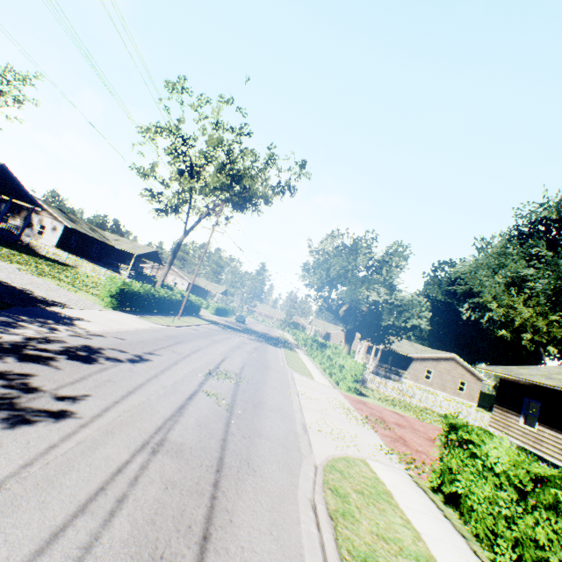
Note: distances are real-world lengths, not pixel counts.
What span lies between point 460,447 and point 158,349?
11.7 meters

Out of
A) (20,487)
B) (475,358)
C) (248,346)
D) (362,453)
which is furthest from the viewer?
(475,358)

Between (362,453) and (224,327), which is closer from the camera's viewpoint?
(362,453)

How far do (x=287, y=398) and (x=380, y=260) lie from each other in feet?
61.8

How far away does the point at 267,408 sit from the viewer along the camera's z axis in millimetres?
9898

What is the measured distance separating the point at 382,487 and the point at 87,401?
7.16m

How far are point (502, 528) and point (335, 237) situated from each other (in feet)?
80.4

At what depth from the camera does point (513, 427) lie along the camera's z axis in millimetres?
16484

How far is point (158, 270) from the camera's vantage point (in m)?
57.3

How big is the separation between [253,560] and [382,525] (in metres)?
2.90

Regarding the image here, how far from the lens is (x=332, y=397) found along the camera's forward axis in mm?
15547

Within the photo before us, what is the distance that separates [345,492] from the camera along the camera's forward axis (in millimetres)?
6020

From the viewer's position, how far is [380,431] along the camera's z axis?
1218 centimetres

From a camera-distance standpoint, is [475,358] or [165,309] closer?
[165,309]

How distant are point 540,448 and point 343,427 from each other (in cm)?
1223

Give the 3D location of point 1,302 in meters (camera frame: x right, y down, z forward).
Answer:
(-11.45, 0.88, 11.50)

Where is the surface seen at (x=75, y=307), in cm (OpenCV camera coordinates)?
(-1144, 149, 1568)

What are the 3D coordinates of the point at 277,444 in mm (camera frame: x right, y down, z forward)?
(-103, 4280, 7344)

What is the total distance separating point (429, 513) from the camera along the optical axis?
638cm

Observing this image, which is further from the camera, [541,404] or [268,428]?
[541,404]

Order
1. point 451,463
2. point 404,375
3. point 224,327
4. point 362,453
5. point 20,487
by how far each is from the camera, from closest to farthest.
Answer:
point 20,487
point 451,463
point 362,453
point 224,327
point 404,375

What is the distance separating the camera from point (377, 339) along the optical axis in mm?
27469

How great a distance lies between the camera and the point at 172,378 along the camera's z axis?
31.8 ft
